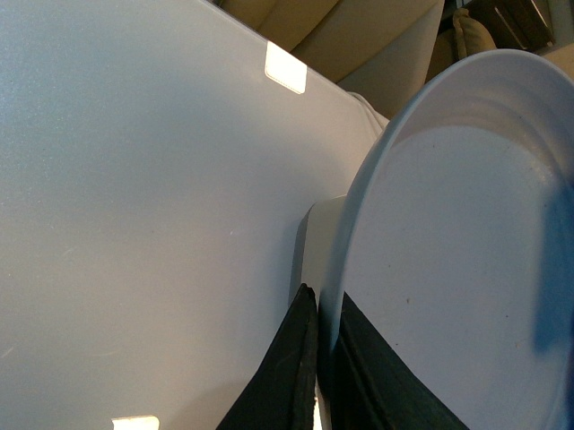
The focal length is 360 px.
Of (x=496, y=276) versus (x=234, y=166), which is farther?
(x=234, y=166)

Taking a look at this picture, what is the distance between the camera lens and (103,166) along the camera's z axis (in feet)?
1.172

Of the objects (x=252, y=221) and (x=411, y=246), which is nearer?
(x=411, y=246)

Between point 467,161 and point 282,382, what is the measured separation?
4.93 inches

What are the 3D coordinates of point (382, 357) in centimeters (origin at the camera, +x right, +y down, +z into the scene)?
(2.0, 2.8, 7.2)

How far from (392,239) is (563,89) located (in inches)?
3.96

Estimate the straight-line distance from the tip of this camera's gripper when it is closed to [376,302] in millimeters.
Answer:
29

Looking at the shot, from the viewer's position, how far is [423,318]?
0.132 m

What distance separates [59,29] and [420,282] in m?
0.413

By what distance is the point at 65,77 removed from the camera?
348mm

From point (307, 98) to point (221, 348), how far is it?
15.78 inches

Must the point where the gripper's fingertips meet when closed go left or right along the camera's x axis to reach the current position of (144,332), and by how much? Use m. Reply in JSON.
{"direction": "left", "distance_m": 0.149}

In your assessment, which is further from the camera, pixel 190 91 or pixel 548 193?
pixel 190 91

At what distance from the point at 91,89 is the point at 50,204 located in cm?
12.8

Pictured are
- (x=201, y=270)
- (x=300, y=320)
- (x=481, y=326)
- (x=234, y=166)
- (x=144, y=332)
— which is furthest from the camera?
(x=234, y=166)

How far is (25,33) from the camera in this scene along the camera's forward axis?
0.333 m

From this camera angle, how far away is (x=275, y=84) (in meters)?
0.538

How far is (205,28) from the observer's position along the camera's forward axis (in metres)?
0.473

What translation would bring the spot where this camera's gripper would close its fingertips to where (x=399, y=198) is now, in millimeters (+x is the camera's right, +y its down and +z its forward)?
(31, -29, 24)

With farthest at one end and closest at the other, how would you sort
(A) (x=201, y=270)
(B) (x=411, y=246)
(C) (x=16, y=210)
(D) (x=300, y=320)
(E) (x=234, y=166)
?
(E) (x=234, y=166)
(A) (x=201, y=270)
(C) (x=16, y=210)
(B) (x=411, y=246)
(D) (x=300, y=320)

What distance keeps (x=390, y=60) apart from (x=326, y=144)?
25.0cm

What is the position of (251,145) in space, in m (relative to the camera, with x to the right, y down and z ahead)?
(-0.047, -0.101, 0.486)

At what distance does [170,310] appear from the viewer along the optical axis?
1.229 ft

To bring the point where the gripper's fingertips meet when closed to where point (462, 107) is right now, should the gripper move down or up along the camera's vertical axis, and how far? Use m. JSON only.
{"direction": "up", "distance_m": 0.065}

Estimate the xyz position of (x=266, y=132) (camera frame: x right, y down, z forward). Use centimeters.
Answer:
(-2.8, -12.5, 50.9)

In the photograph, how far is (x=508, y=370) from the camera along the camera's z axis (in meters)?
0.162

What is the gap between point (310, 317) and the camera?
8.2 cm
